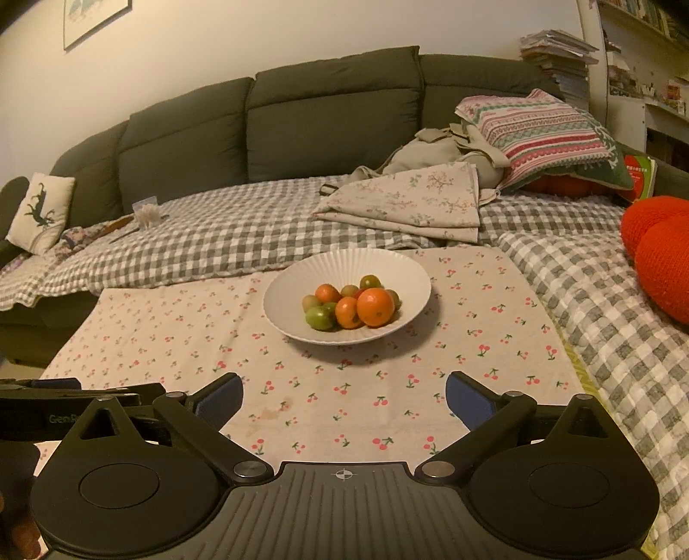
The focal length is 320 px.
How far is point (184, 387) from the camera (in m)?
0.341
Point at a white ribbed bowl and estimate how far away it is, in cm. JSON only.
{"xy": [340, 267], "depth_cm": 48.2}
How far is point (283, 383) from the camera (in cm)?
34.0
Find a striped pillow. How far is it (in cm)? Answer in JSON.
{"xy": [541, 133], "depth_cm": 53.2}
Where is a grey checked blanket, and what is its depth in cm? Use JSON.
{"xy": [259, 226], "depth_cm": 59.2}
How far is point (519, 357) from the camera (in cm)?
30.3
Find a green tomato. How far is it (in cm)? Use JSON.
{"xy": [319, 319], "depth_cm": 36.4}
